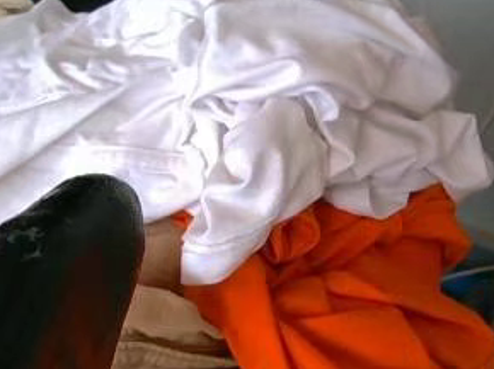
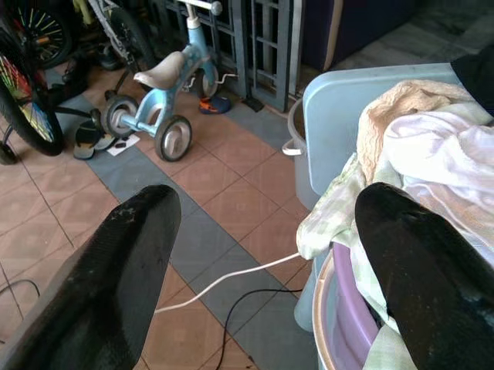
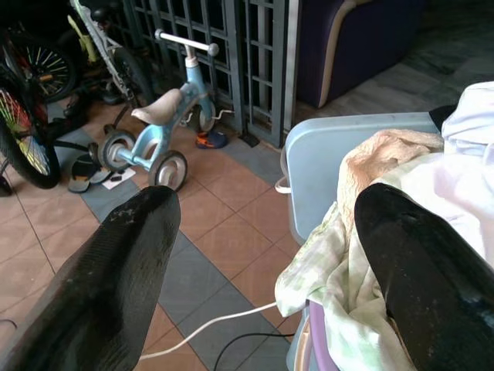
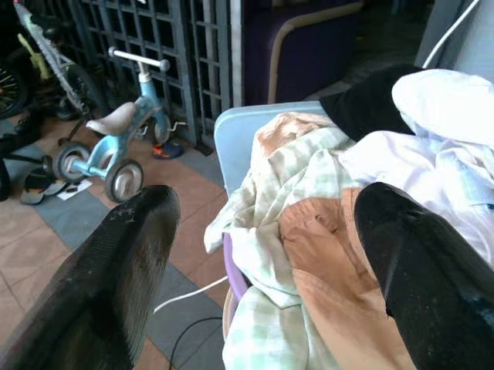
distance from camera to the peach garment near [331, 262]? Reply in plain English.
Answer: I'd say 0.298 m.
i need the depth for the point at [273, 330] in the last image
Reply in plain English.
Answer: Close to 0.246 m.
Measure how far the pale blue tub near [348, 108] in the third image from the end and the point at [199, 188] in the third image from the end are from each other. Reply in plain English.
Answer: Just about 0.779 m.
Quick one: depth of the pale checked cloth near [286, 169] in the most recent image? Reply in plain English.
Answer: Roughly 0.404 m.
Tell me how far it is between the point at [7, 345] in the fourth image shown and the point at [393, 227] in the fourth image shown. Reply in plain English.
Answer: About 0.082 m, straight-line.
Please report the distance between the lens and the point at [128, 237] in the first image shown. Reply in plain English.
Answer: It's roughly 0.103 m from the lens.
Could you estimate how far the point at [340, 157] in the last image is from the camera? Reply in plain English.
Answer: That's 0.362 m.
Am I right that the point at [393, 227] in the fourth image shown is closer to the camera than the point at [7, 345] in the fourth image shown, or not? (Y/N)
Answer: N
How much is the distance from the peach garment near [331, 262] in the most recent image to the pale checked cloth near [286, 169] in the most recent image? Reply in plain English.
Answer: Just about 0.145 m.
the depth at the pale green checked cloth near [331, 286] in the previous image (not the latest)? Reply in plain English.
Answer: That's 0.249 m.
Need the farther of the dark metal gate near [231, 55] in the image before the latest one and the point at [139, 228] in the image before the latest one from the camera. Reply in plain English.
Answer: The dark metal gate near [231, 55] in the image before the latest one is farther.
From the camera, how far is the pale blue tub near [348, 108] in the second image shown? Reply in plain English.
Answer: It's roughly 0.369 m from the lens.
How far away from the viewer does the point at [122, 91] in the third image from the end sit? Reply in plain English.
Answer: That's 1.454 m.
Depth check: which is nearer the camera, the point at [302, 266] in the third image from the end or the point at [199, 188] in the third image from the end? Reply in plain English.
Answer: I'd say the point at [302, 266] in the third image from the end.
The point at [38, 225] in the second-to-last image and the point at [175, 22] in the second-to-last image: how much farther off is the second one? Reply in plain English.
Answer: Around 0.241 m deeper.
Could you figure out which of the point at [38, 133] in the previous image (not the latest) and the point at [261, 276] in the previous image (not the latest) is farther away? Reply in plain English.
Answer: The point at [38, 133] in the previous image (not the latest) is farther.
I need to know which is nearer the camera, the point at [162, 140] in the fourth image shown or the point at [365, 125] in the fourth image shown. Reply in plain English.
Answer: That's the point at [365, 125] in the fourth image shown.
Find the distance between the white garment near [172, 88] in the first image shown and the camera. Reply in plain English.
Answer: It's about 0.320 m away.
